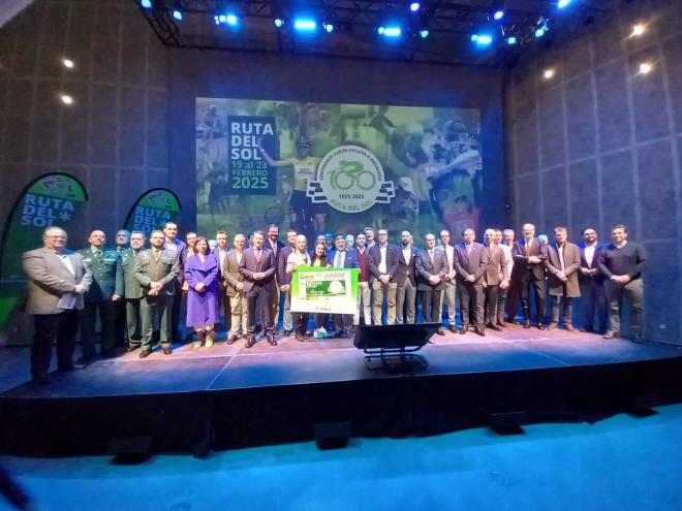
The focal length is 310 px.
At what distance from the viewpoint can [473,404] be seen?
3195mm

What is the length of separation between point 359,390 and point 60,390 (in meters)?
2.96

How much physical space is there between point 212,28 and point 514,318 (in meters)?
9.69

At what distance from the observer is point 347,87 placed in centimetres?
826

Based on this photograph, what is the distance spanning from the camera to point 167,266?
4.40 metres

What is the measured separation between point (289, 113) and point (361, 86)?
6.82ft

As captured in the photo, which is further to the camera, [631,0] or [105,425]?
[631,0]

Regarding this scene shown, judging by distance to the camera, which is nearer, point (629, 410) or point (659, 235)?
point (629, 410)

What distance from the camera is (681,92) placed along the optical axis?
555 centimetres

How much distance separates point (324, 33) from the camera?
26.2 ft

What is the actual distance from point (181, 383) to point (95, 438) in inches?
30.4

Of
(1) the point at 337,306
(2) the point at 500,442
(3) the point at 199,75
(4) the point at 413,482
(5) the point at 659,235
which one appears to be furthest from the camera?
(3) the point at 199,75

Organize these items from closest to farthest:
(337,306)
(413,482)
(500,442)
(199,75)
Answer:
(413,482) → (500,442) → (337,306) → (199,75)

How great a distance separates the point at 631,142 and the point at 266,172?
7862mm

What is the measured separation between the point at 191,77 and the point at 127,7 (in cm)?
212

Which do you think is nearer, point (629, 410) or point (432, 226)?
point (629, 410)

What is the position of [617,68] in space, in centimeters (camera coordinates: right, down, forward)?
(573, -388, 643)

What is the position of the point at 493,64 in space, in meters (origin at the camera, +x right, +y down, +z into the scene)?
(4.26, -5.34, 8.66)

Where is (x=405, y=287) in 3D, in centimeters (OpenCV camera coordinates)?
(113, 56, 541)

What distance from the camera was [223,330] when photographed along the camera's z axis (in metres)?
5.86

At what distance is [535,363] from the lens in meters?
3.52

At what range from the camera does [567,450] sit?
9.07ft

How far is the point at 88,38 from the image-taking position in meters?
7.17
